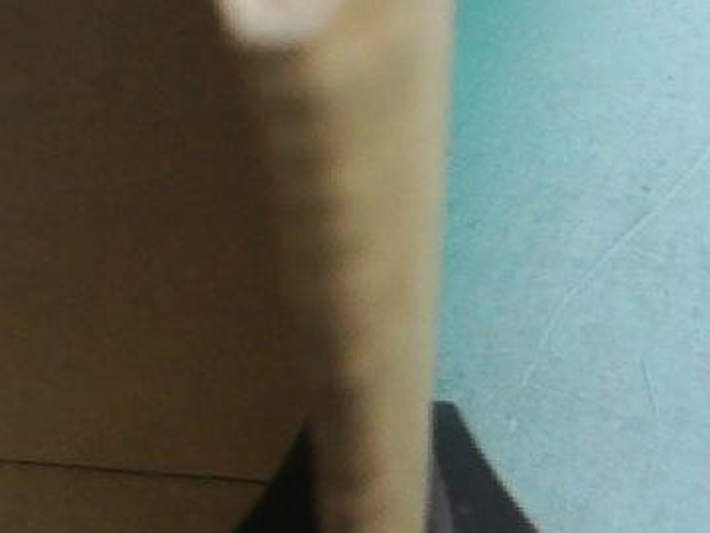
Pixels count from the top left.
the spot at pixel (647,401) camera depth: 23 centimetres
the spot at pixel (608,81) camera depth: 28 centimetres
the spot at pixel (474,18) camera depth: 29 centimetres
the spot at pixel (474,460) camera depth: 10 centimetres
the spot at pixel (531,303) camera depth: 24 centimetres
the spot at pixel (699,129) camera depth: 27 centimetres
